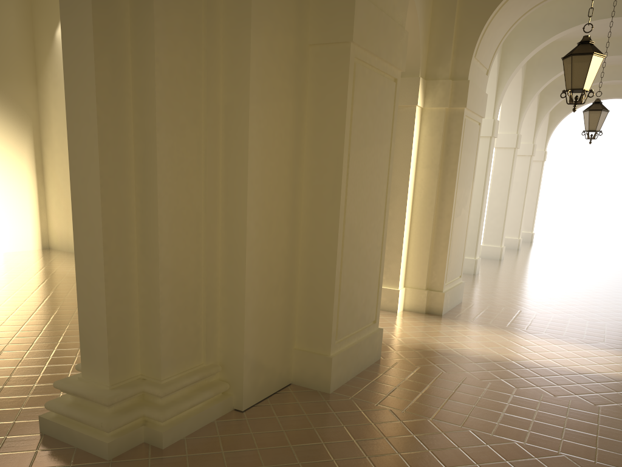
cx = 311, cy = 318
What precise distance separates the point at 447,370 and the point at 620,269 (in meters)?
13.2

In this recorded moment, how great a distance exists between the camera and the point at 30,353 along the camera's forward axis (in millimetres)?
6651

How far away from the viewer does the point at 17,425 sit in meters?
4.81

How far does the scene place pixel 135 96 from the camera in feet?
13.8

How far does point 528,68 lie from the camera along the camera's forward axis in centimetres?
1626

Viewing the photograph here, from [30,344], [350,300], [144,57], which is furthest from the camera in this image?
[30,344]

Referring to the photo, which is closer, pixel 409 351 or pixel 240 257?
pixel 240 257

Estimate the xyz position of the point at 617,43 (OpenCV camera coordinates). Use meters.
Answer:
(8.68, -7.78, 15.06)

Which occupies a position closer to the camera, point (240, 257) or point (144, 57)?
point (144, 57)

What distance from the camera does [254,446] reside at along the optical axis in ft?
15.3

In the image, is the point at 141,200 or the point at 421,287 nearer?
the point at 141,200

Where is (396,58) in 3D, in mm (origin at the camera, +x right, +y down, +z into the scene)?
(960, -2925, 5981)

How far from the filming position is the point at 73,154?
13.8 ft

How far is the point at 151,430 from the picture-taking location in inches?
180

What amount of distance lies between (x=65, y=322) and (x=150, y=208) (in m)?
4.47

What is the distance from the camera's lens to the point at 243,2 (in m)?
4.44

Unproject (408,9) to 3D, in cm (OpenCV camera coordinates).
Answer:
(151, -478, 823)

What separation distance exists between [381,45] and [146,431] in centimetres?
452

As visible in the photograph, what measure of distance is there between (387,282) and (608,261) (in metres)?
13.0

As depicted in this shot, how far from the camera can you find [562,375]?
692cm

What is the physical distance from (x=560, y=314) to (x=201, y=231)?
8041 mm

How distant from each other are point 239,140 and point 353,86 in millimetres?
1412

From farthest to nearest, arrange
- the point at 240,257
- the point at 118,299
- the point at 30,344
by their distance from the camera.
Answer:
the point at 30,344 > the point at 240,257 > the point at 118,299
